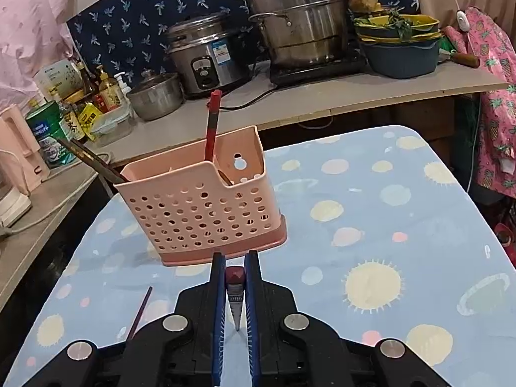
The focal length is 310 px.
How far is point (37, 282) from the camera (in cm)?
62.4
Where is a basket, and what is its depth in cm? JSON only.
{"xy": [185, 208], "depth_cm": 37.1}
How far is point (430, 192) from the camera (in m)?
0.373
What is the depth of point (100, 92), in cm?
109.9
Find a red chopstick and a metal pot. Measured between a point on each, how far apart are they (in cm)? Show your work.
Red chopstick: at (216, 95), depth: about 29.4 cm
Metal pot: at (158, 95), depth: about 94.2 cm
Difference in the image plane: about 30.7 cm
Depth difference = 94.2 - 29.4 = 64.8 cm
Straight-line distance = sqrt(difference in the image plane^2 + depth difference^2) = sqrt(30.7^2 + 64.8^2) = 71.7 cm
